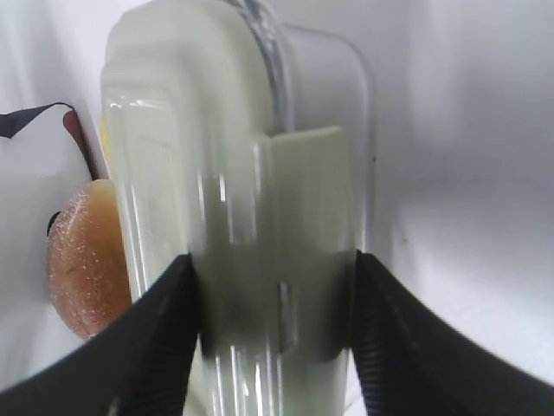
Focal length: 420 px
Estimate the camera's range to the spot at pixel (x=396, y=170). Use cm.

13.5 cm, roughly.

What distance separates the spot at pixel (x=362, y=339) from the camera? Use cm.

The depth is 10.1 cm.

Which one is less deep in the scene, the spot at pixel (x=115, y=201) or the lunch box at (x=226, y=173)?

That's the lunch box at (x=226, y=173).

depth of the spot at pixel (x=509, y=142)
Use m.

The camera is 0.109 m from the spot at pixel (x=509, y=142).

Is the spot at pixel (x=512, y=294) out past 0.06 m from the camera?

Yes

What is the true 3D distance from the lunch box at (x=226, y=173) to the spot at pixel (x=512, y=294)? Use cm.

Just about 8.6 cm.

